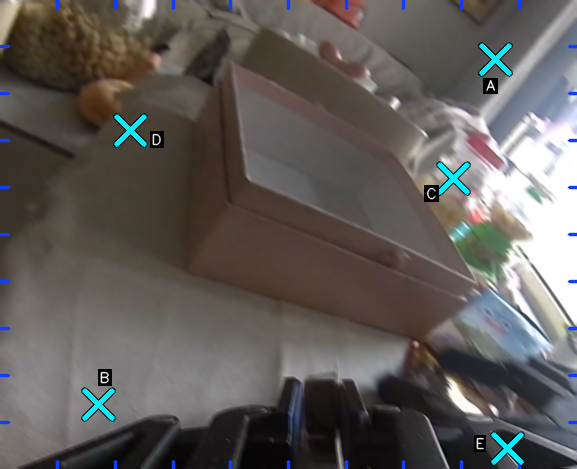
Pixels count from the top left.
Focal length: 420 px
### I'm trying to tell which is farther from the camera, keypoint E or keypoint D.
keypoint D

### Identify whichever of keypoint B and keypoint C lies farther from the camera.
keypoint C

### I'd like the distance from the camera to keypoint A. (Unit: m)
1.955

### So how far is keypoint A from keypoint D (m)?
2.239

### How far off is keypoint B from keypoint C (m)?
0.484

